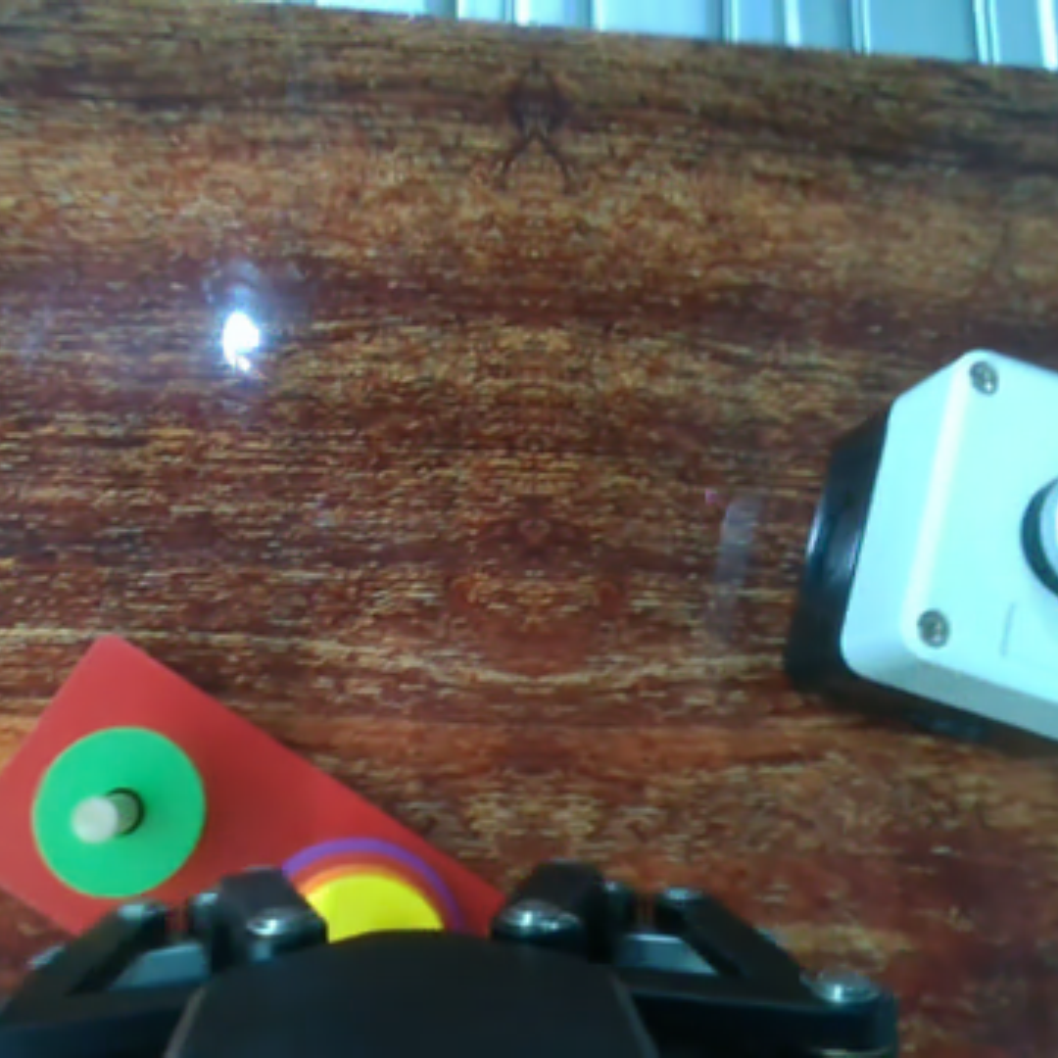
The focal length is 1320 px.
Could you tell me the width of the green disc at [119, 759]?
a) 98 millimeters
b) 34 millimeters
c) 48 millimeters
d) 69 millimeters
b) 34 millimeters
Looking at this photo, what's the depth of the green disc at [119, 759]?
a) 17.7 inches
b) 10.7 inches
b) 10.7 inches
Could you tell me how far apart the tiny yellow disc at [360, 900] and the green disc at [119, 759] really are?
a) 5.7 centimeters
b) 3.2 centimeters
a) 5.7 centimeters
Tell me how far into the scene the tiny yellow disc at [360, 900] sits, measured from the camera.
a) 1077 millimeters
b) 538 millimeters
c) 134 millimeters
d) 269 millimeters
d) 269 millimeters
